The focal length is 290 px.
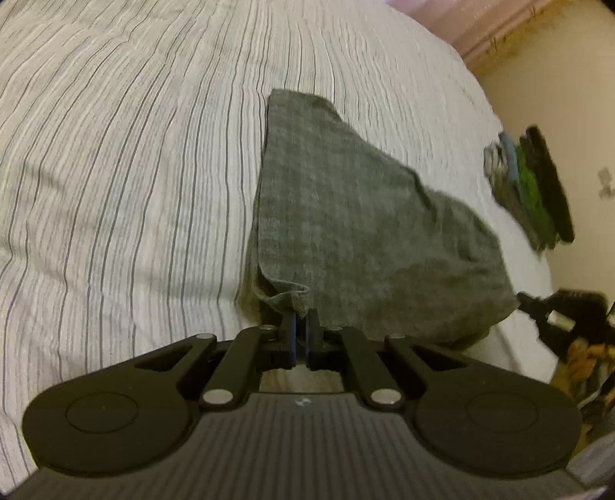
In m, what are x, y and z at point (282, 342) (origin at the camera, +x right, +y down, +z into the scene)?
(-0.009, 0.037, 0.099)

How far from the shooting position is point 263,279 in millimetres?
210

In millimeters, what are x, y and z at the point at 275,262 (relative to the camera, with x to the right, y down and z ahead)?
(-24, 18, 217)

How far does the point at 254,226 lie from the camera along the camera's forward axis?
0.24m

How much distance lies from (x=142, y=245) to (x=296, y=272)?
11.8cm

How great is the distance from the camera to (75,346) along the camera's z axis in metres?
0.13

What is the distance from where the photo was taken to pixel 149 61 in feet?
0.78

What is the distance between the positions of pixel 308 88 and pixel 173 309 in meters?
0.34

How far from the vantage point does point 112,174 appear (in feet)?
0.59

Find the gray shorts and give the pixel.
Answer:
(357,215)

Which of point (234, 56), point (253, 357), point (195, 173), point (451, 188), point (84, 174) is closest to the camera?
point (253, 357)

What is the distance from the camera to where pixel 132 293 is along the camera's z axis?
0.17 m

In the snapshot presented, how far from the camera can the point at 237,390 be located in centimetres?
6.0

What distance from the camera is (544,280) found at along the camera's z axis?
2.155 feet

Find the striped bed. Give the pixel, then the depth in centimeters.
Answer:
[115,173], 18.2 centimeters

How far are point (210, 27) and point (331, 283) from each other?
0.40 metres

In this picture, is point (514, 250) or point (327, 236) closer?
point (327, 236)

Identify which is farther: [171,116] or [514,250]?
[514,250]

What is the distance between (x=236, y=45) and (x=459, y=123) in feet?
2.18
